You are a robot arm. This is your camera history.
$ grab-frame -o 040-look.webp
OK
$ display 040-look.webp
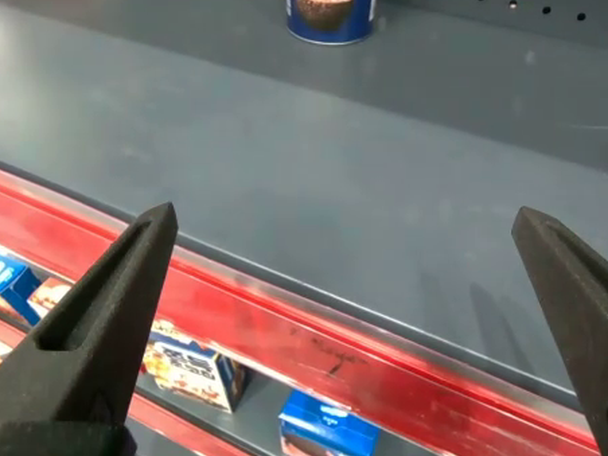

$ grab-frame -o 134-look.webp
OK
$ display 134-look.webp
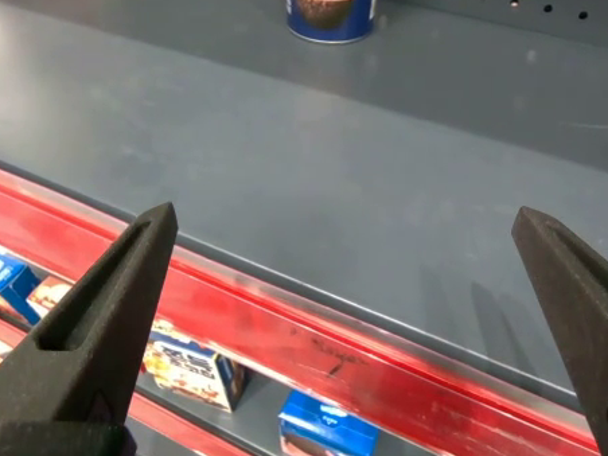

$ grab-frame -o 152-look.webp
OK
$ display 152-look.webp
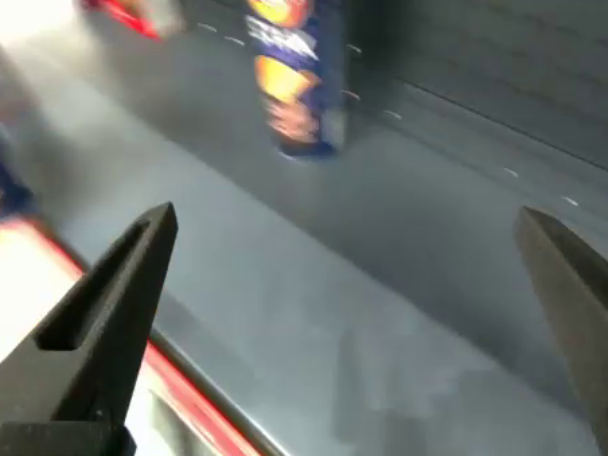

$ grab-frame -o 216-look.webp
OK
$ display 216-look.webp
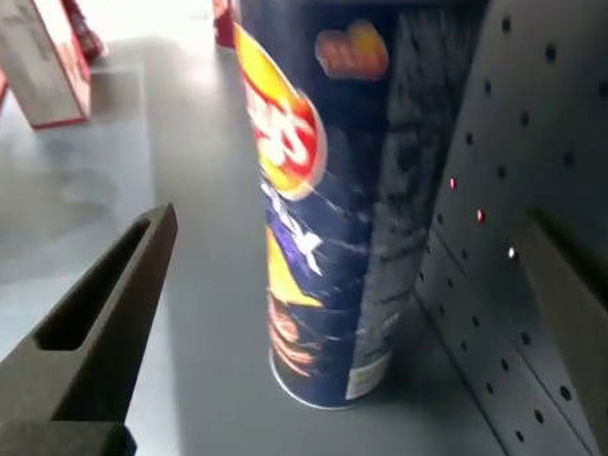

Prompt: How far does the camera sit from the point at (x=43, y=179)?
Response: Roughly 14.1 inches from the viewpoint.

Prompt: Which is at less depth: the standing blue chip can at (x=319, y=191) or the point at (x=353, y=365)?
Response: The standing blue chip can at (x=319, y=191).

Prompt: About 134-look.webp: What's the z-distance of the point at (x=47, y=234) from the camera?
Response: About 9.6 inches from the camera.

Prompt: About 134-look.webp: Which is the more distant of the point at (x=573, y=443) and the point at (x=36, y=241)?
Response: The point at (x=36, y=241) is farther.

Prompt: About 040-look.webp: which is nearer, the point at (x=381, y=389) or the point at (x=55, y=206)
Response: The closer one is the point at (x=381, y=389).

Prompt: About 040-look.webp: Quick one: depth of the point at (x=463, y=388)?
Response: The point at (x=463, y=388) sits about 7.0 inches away.

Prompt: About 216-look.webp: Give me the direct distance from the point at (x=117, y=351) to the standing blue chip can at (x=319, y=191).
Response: That's roughly 2.9 inches.

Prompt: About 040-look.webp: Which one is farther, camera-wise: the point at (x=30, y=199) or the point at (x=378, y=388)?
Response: The more distant is the point at (x=30, y=199).

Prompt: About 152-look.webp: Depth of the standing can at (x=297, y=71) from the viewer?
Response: I'd estimate 14.3 inches.

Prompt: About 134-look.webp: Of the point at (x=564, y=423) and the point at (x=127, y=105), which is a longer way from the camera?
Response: The point at (x=127, y=105) sits farther back.

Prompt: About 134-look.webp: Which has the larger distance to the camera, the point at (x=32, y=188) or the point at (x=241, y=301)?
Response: The point at (x=32, y=188) is farther.

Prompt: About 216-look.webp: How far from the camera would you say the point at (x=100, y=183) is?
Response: I'd say 13.8 inches.

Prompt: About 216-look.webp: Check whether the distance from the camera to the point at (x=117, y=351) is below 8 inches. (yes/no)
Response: Yes

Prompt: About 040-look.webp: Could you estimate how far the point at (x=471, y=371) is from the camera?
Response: Its depth is about 7.0 inches.

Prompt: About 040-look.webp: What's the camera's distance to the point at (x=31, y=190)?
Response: Roughly 9.5 inches from the viewpoint.

